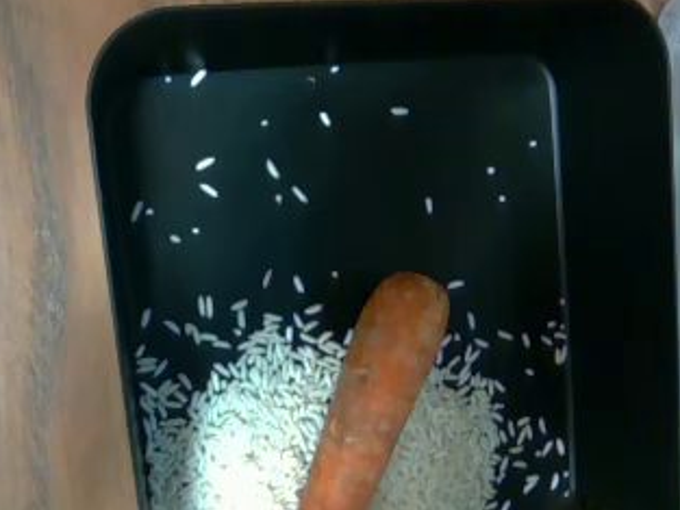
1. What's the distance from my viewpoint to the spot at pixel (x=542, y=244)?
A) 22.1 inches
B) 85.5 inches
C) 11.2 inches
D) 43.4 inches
C)
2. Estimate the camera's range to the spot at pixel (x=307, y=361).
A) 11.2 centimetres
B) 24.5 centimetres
B)
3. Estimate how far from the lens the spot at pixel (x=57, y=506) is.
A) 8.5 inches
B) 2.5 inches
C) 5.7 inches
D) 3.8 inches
A)
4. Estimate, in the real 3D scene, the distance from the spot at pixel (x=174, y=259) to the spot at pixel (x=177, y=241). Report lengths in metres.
0.006 metres
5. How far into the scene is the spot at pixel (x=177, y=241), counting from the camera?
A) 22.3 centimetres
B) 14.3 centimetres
A)
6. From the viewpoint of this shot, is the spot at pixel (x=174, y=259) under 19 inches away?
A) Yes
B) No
A)
